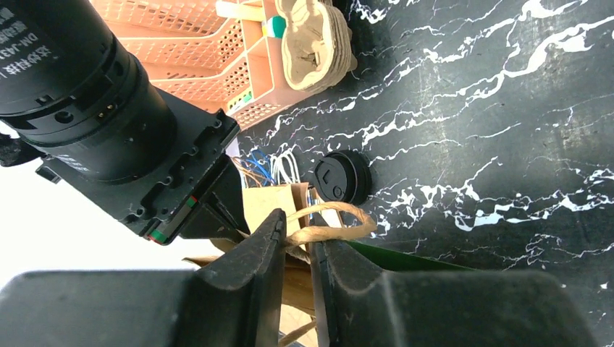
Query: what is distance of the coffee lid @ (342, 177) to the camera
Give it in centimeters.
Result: 44.5 cm
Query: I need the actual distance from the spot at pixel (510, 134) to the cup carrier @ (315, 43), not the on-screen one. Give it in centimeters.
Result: 29.2 cm
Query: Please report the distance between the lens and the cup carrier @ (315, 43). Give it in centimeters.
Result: 46.9 cm
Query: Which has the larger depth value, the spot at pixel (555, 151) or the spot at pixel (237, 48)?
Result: the spot at pixel (237, 48)
